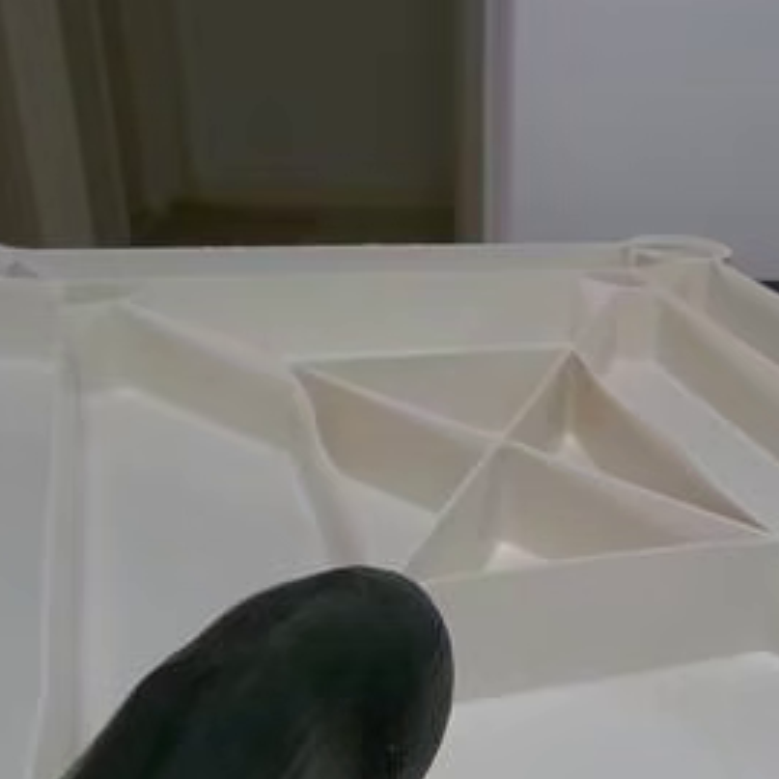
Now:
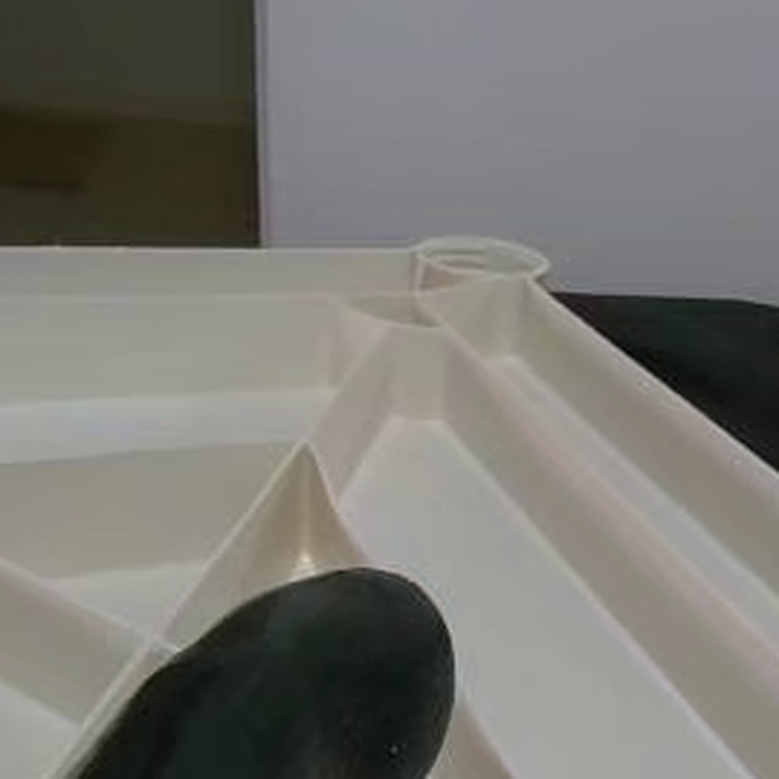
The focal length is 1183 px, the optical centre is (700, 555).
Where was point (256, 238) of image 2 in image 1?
[503, 242]
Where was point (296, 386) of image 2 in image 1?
[554, 326]
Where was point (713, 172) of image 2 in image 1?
out of view
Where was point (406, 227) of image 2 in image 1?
[618, 227]
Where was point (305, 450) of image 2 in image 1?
[572, 354]
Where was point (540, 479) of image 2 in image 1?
[734, 383]
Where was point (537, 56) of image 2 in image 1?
[719, 87]
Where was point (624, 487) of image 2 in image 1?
out of view
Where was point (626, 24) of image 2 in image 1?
out of view
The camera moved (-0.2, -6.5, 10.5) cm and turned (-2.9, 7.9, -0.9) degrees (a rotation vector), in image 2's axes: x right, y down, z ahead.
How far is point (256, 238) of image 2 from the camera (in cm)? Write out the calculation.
Match in image 1: (503, 242)
Lens distortion: small
Corrected for the turn = (503, 242) rotated by (2.9, -7.9, 0.9) degrees = (332, 161)
Parallax in y = 161 - 238 = -77 px
Pixels from centre = 161 - 555 = -394 px
Depth = (focal length * move down - pixels from centre * move ahead) / parallax = (1183 * (-6.5) - (-394) * 10.5) / (-77) = (-7689.5 - (-4137)) / (-77) = -3552.5 / (-77) = 46.1 cm
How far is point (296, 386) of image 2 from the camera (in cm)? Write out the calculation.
Match in image 1: (554, 326)
Lens distortion: small
Corrected for the turn = (554, 326) rotated by (2.9, -7.9, 0.9) degrees = (386, 252)
Parallax in y = 252 - 386 = -134 px
Pixels from centre = 252 - 555 = -303 px
Depth = (focal length * move down - pixels from centre * move ahead) / parallax = (1183 * (-6.5) - (-303) * 10.5) / (-134) = (-7689.5 - (-3181.5)) / (-134) = -4508 / (-134) = 33.6 cm
